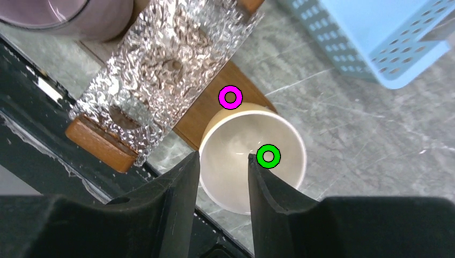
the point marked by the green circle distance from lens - 9.0 inches.
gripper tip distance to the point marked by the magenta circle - 4.8 inches.
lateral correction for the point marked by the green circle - Right.
